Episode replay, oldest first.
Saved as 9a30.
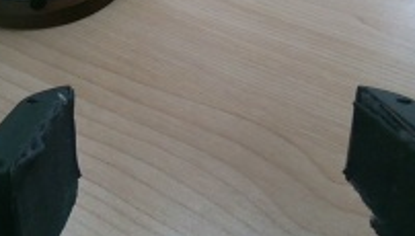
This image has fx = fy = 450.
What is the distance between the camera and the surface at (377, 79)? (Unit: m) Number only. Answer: 0.218
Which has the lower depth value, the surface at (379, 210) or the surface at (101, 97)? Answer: surface at (379, 210)
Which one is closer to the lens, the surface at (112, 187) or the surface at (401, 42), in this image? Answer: surface at (112, 187)
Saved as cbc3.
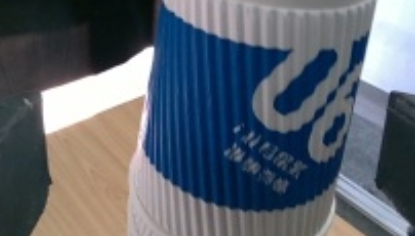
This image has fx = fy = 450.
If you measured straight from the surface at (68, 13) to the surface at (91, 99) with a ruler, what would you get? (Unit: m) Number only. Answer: 0.330
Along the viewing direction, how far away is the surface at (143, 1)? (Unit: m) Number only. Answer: 1.581
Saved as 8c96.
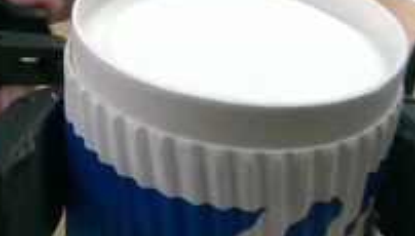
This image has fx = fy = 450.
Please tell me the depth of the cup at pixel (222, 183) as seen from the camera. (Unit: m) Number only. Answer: 0.063
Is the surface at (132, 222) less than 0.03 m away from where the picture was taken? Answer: No.
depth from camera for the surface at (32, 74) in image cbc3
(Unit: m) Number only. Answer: 1.387
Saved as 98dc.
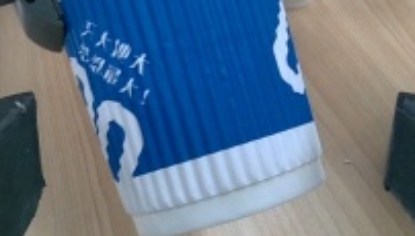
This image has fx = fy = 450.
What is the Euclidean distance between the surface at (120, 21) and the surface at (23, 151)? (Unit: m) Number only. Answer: 0.040
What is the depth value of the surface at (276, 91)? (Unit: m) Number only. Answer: 0.113
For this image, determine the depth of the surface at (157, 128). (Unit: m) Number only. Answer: 0.108
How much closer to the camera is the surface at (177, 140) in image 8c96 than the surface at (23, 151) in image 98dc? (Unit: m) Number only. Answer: 0.023
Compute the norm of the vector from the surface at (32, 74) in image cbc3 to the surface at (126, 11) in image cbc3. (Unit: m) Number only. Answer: 0.398
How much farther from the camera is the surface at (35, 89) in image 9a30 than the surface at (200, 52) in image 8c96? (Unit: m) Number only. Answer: 0.140
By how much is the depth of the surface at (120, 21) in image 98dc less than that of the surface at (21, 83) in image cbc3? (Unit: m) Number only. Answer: 1.268
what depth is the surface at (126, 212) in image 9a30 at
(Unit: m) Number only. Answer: 0.170
